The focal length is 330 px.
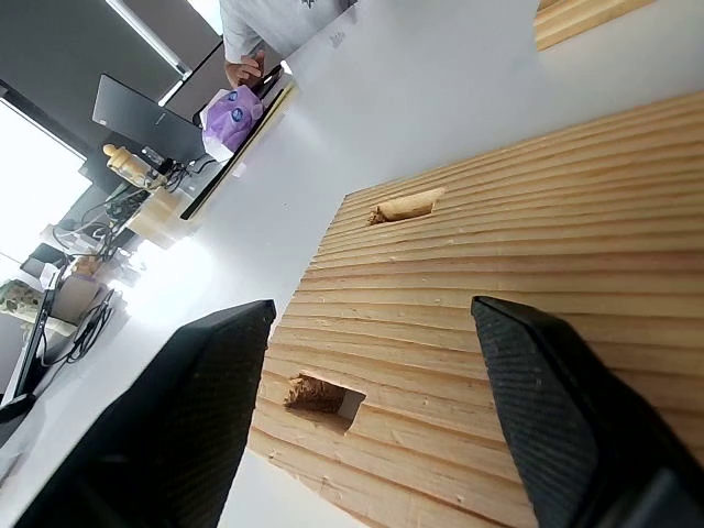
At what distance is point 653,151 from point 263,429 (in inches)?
6.38

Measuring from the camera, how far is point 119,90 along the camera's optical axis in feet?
2.186

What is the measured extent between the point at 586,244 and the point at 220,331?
0.103 m

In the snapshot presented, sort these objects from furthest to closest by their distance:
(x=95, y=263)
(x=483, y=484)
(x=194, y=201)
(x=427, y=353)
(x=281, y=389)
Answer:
(x=95, y=263) > (x=194, y=201) > (x=281, y=389) > (x=427, y=353) > (x=483, y=484)

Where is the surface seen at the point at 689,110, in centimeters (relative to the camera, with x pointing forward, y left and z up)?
(10.4, -10.4, 5.6)

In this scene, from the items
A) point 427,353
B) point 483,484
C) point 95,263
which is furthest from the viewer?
point 95,263

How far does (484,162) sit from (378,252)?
60 mm

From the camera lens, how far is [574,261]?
98 mm

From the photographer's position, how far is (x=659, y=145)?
4.07 inches

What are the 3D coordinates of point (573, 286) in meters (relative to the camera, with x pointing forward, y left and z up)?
(0.094, -0.059, 0.000)

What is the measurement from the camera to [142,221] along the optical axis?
686mm

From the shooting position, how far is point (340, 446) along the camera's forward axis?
0.344ft

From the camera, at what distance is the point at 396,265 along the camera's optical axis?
0.139 m

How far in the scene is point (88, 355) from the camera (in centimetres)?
44.3

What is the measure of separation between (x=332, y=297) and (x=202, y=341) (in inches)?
3.38

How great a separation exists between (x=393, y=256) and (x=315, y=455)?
81 millimetres

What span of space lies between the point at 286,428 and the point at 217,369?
0.206 ft

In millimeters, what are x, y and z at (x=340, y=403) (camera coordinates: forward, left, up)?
(131, 9, -47)

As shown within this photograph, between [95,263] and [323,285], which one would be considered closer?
[323,285]

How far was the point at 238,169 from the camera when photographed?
501mm

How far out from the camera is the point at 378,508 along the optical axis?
0.088 metres

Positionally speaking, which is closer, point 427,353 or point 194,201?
point 427,353

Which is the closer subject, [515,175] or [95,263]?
[515,175]
